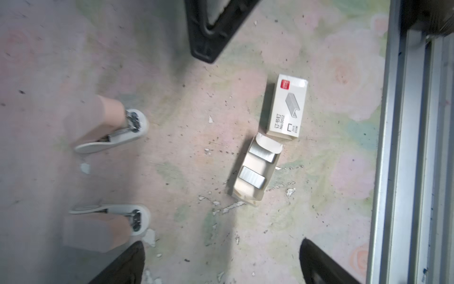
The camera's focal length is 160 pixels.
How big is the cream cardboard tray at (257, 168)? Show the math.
Actual size ≈ 6.1 cm
Opposite edges: (244, 200), (270, 138)
Size in the image = √((270 - 244)² + (200 - 138)²) = 67 px
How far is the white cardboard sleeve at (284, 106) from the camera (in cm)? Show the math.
Actual size ≈ 3.1 cm
Opposite edges: (271, 104), (303, 110)
Size in the image = √((303 - 271)² + (110 - 104)²) = 33 px
Depth = focal length × actual size / size in the image = 160 × 3.1 / 33 = 15.0 cm
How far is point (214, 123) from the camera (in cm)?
16.8
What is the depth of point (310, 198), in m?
0.17
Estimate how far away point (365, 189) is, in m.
0.17
